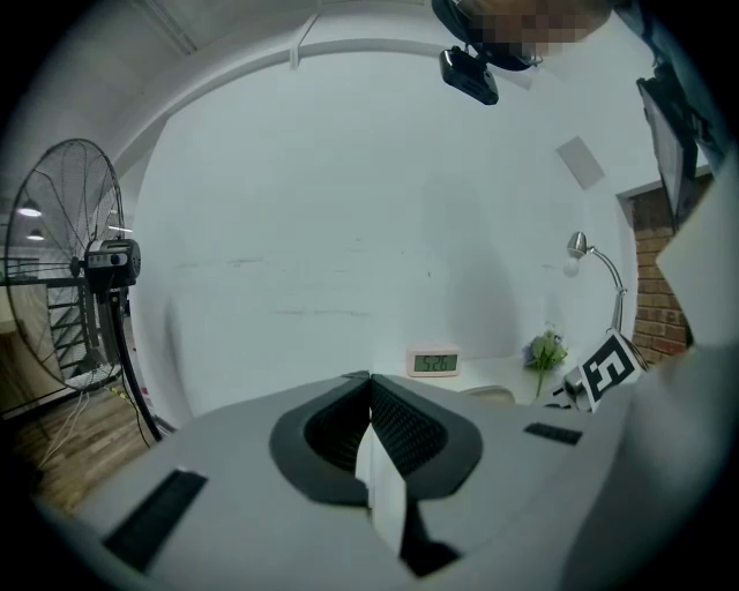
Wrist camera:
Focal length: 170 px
Estimate the distance between the camera and the surface at x=260, y=312. A rough figure will do.
476mm

Does the surface at x=506, y=278 sit beyond the 300mm mark from the camera? (Y/N)
Y

At what distance from the camera does the surface at x=410, y=328 appear? A rough figure will do.
467mm

Order the surface at x=300, y=409 and the surface at x=327, y=279 by distance to the camera: which is closest?
The surface at x=300, y=409

Under 1000mm from the camera, the surface at x=348, y=170? (Y/N)
Y

